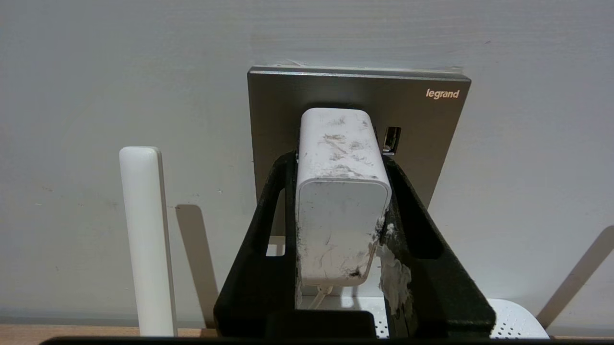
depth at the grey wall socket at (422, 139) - 13.8 centimetres
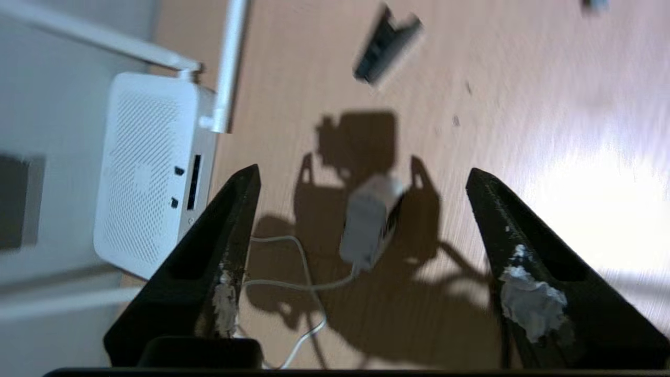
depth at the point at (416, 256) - 30.6 centimetres
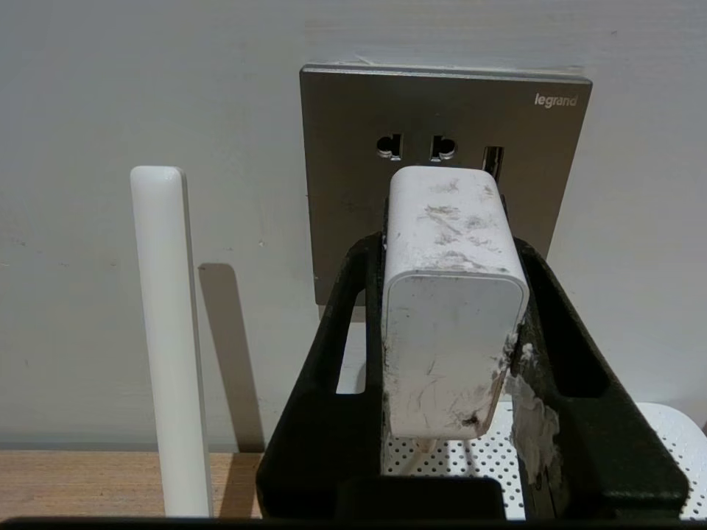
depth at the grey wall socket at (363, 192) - 16.4 centimetres
